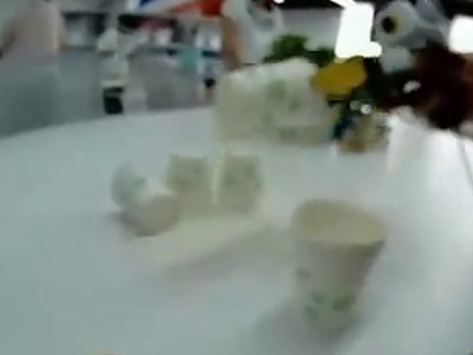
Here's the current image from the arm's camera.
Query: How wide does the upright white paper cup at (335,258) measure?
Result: Approximately 5.7 centimetres.
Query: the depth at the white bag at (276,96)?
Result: Roughly 26.5 centimetres from the viewpoint.
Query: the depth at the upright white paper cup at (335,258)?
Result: I'd estimate 22.6 centimetres.
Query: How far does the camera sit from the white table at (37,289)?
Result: The camera is 24.8 centimetres from the white table at (37,289).
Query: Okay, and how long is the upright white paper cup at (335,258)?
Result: Somewhere around 9.1 centimetres.
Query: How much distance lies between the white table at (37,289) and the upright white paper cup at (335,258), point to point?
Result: Straight line: 28.0 centimetres.
